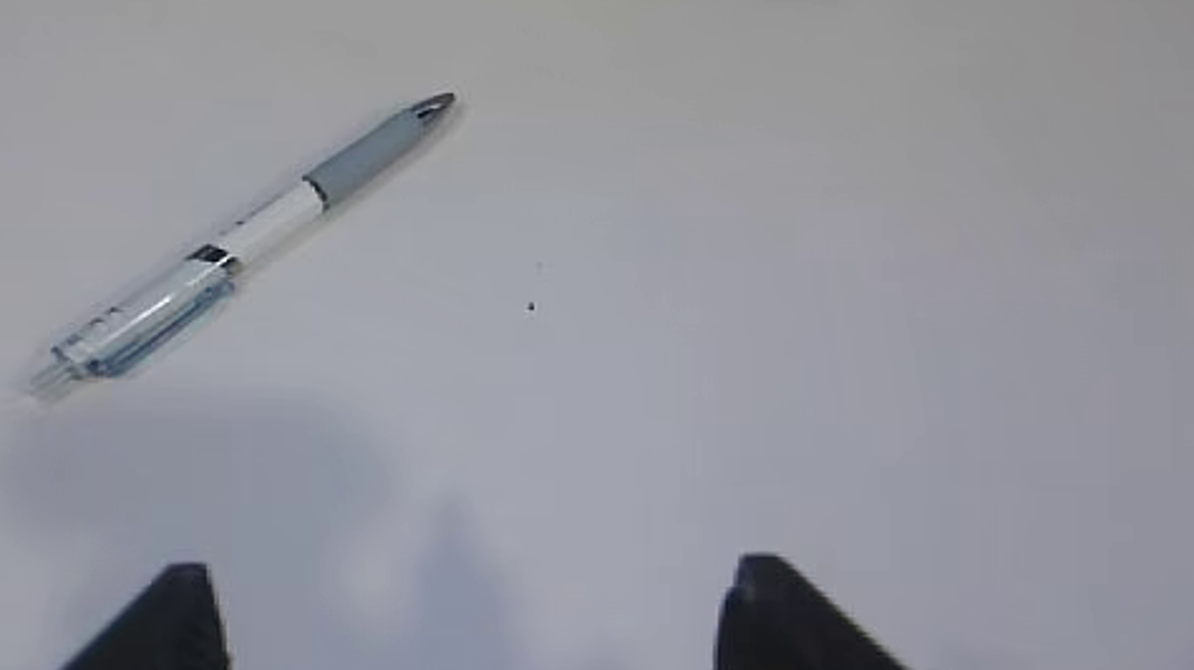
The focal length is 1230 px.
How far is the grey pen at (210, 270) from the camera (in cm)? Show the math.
Real span: about 14.5 cm
Edges: (38, 395), (451, 97)
Apparent span = sqrt((451 - 38)^2 + (395 - 97)^2) = 509 px
Depth = focal length * real span / apparent span = 1230 * 14.5 / 509 = 35.0 cm
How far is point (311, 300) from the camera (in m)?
0.344
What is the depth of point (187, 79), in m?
0.374
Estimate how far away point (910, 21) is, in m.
0.409
